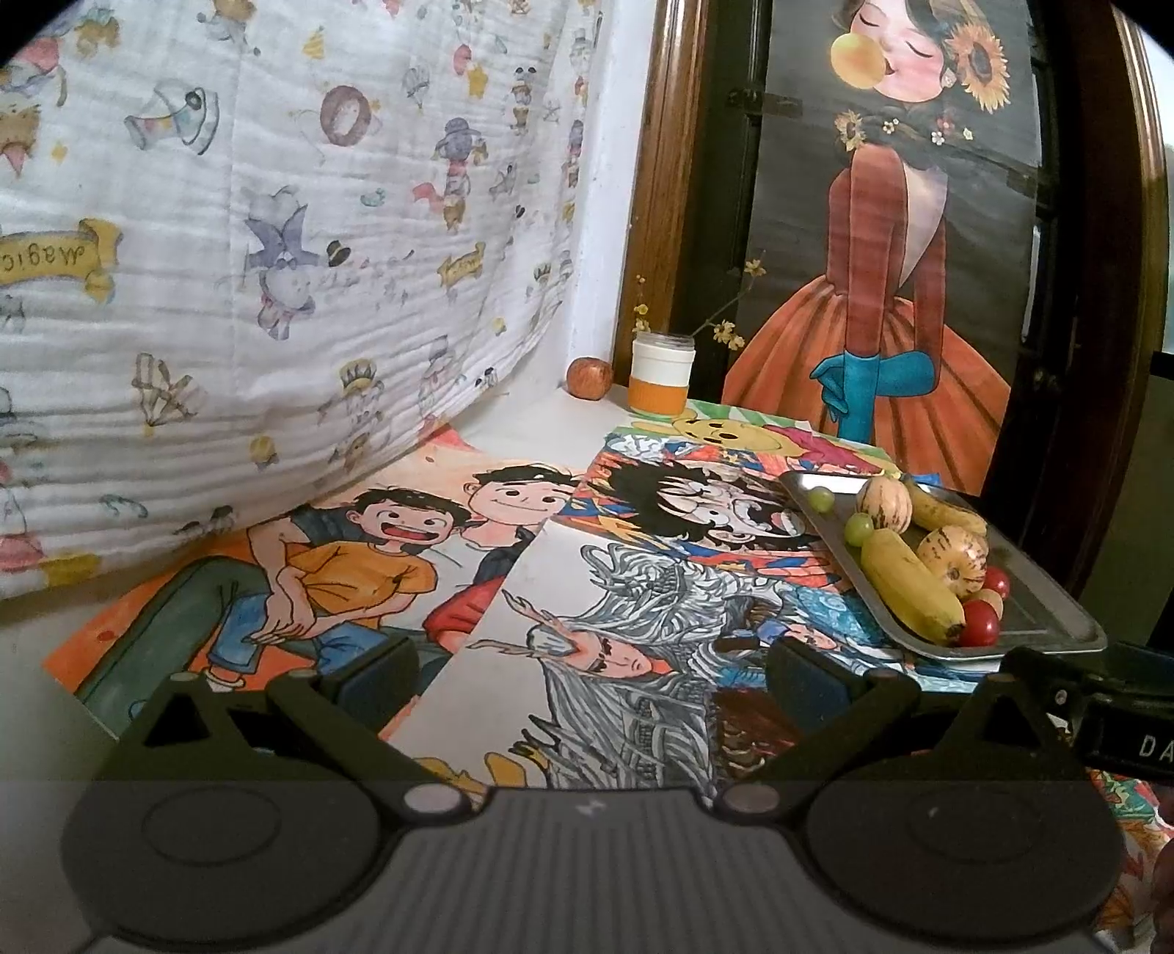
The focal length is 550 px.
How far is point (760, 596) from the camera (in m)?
0.301
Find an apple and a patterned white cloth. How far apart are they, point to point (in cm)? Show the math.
Apple: pixel (589, 377), depth ≈ 74.3 cm
Patterned white cloth: pixel (257, 257), depth ≈ 19.6 cm
Offset in the image plane ≈ 16.4 cm
Depth offset = 74.3 - 19.6 = 54.7 cm
Distance = sqrt(offset in the image plane^2 + depth offset^2) = sqrt(16.4^2 + 54.7^2) = 57.1 cm
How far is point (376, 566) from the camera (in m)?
0.271
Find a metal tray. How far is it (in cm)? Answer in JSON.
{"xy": [1043, 610], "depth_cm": 30.6}
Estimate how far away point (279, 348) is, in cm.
22.6
